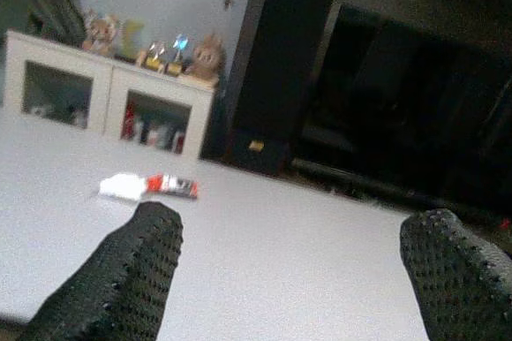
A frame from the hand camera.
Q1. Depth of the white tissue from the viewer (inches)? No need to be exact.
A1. 22 inches

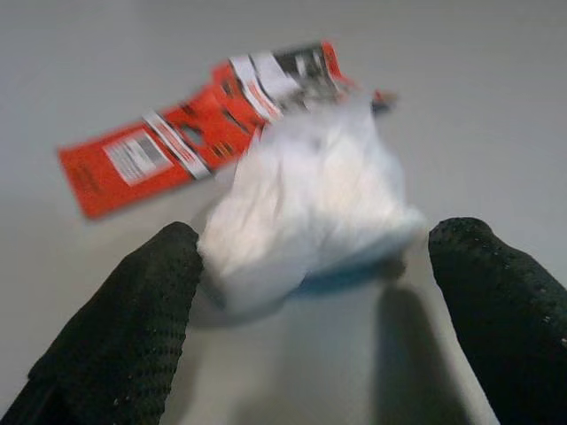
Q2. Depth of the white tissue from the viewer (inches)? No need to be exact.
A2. 4 inches

